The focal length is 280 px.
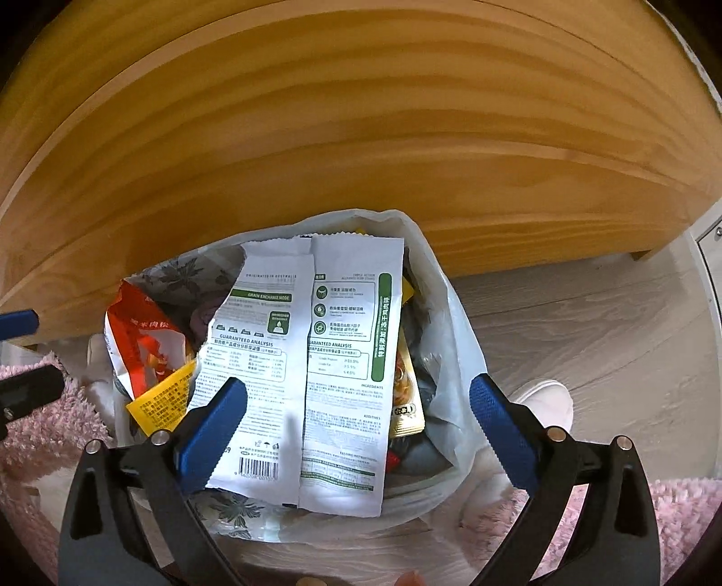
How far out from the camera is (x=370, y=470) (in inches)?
5.40

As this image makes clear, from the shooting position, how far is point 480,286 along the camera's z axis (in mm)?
370

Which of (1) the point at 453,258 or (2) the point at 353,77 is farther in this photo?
(1) the point at 453,258

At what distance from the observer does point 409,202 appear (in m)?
0.172

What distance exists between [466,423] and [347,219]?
0.138 meters

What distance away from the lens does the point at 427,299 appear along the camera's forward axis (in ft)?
0.499

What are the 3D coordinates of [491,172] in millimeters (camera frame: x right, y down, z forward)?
(83, -79, 148)

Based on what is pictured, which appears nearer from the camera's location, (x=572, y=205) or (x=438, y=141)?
(x=438, y=141)

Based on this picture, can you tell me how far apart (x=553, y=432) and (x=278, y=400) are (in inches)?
5.54

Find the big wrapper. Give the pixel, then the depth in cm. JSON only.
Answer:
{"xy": [311, 370], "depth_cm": 15.6}

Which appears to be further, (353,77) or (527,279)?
(527,279)

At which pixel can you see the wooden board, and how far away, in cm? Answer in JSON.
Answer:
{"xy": [362, 135], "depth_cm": 11.7}

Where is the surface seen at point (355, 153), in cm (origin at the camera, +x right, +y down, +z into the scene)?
(-0.2, -7.4, 12.8)

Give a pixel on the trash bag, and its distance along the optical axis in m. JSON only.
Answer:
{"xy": [455, 341], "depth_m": 0.139}

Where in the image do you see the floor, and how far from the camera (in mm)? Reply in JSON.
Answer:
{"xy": [585, 325], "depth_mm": 341}

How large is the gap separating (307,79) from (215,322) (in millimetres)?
149

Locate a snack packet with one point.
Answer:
[145,346]

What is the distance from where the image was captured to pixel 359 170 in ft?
0.460

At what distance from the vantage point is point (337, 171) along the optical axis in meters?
0.140

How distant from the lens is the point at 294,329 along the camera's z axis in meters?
0.164

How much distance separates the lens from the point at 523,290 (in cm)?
36.4

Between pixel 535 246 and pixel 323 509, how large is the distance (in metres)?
0.305
